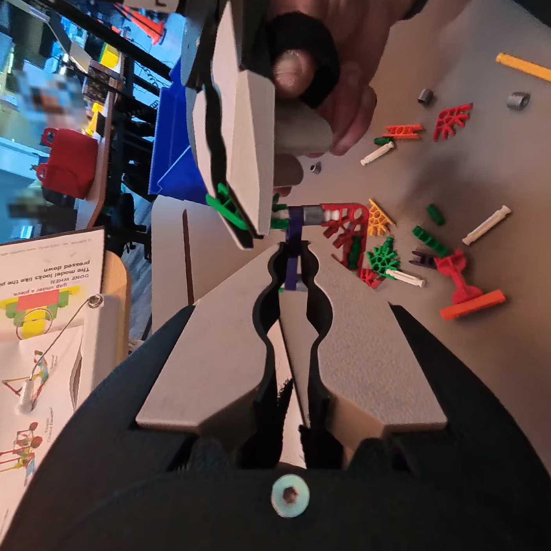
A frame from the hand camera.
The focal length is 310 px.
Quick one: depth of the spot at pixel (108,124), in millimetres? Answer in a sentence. The spot at pixel (108,124) appears at a camera distance of 2436 mm.
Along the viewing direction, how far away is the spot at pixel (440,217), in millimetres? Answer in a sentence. The range from the camera to the spot at pixel (440,217) is 228 mm.
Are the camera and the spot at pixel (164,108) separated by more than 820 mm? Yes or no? No.
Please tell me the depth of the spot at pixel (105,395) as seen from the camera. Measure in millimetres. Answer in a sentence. The distance between the lens and the spot at pixel (105,395) is 71 mm.
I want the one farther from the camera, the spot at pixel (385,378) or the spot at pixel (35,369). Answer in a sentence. Between the spot at pixel (385,378) and the spot at pixel (35,369), the object deeper in the scene is the spot at pixel (35,369).
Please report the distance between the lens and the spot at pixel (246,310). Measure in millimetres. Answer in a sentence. Relative to the camera, the spot at pixel (246,310) sits at a depth of 94 mm.
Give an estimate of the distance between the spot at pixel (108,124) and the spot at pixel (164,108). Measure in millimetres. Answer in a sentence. In the real scene, the spot at pixel (108,124) and the spot at pixel (164,108) are separated by 2332 mm, point to point.
